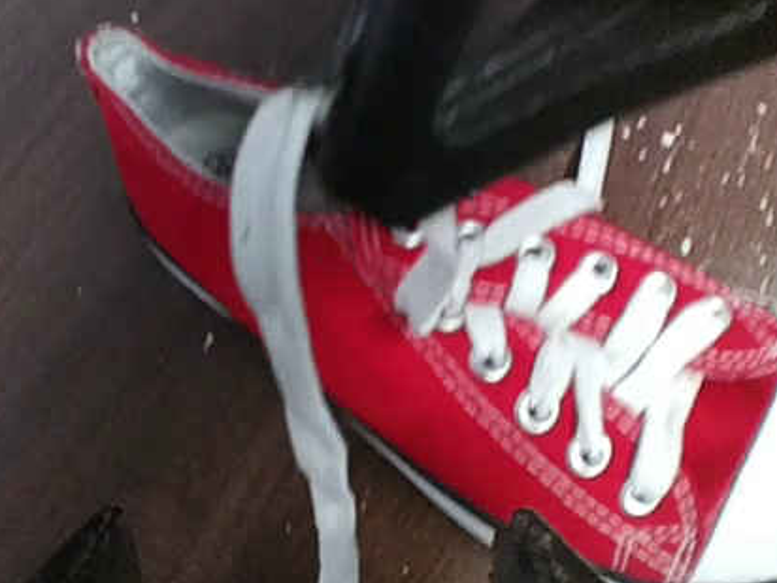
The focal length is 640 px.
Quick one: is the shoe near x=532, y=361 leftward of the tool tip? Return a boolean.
False
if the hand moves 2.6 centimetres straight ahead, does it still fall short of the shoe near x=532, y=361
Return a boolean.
True
